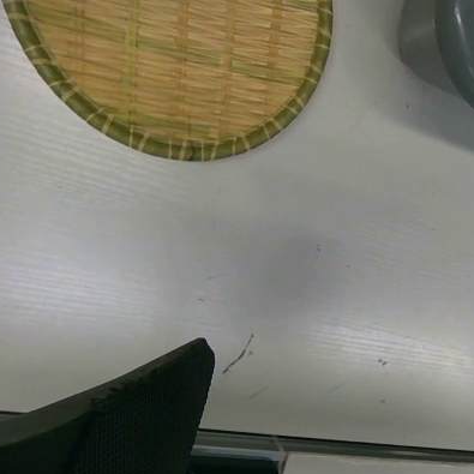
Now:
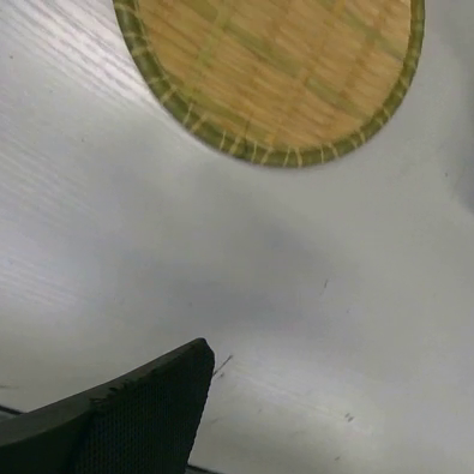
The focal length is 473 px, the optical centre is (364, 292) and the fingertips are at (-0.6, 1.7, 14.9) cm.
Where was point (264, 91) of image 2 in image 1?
[194, 90]
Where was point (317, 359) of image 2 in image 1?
[334, 318]
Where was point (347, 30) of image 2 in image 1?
[251, 1]
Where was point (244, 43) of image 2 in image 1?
[159, 51]
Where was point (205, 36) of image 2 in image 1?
[122, 58]
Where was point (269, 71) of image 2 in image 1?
[192, 68]
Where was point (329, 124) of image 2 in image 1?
[265, 99]
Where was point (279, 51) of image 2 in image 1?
[194, 46]
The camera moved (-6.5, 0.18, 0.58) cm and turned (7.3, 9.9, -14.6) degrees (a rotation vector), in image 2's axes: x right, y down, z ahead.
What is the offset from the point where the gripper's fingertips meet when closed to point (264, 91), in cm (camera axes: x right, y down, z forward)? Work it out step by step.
Same point in image 1: (194, 90)
Lens distortion: small
Corrected for the turn = (194, 90) rotated by (-7.3, -9.9, 14.6) degrees = (159, 100)
Disparity in x = 159 − 264 = -105 px
Pixels from centre = 159 − 364 = -205 px
Depth = (focal length × move right − pixels from centre × move ahead) ÷ disparity = (473 × (-6.5) − (-205) × 0.58) ÷ (-105) = (-3074.5 − (-118.9)) ÷ (-105) = -2955.6 ÷ (-105) = 28.1 cm
Right of the camera = (x − centre x) × depth ÷ focal length = (264 − 364) × 28.1 ÷ 473 = -5.9 cm
Down from the camera = (y − centre y) × depth ÷ focal length = (91 − 292) × 28.1 ÷ 473 = -11.9 cm
Offset = (right, down, depth) − fingertips = (-5.9, -11.9, 28.1) − (-0.6, 1.7, 14.9) = (-5.3, -13.6, 13.2) cm
Between the fingers? no
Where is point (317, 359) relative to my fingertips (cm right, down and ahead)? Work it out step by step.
Same point in image 1: (334, 318)
Lens distortion: small
Corrected for the turn = (334, 318) rotated by (-7.3, -9.9, 14.6) degrees = (236, 361)
Disparity in x = 236 − 317 = -81 px
Pixels from centre = 236 − 364 = -128 px
Depth = (focal length × move right − pixels from centre × move ahead) ÷ disparity = (473 × (-6.5) − (-128) × 0.58) ÷ (-81) = (-3074.5 − (-74.24)) ÷ (-81) = -3000.26 ÷ (-81) = 37.0 cm
Right of the camera = (x − centre x) × depth ÷ focal length = (317 − 364) × 37.0 ÷ 473 = -3.7 cm
Down from the camera = (y − centre y) × depth ÷ focal length = (359 − 292) × 37.0 ÷ 473 = 5.2 cm
Offset = (right, down, depth) − fingertips = (-3.7, 5.2, 37.0) − (-0.6, 1.7, 14.9) = (-3.1, 3.5, 22.1) cm
Between the fingers? no
